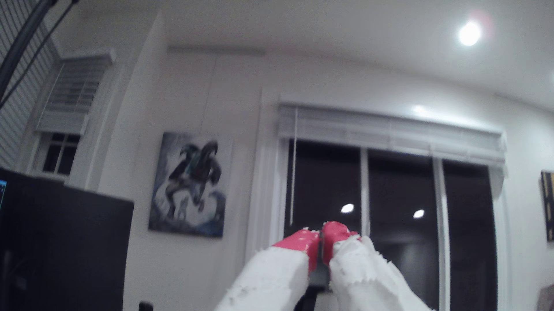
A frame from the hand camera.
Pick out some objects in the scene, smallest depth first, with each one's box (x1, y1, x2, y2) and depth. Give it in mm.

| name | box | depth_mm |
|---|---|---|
| window | [35, 133, 80, 177] | 1506 |
| white window blind | [37, 56, 111, 135] | 1511 |
| ceiling light | [458, 21, 482, 46] | 1631 |
| painting | [149, 132, 232, 237] | 1747 |
| window | [284, 139, 498, 311] | 1830 |
| white window blind | [278, 104, 506, 167] | 1902 |

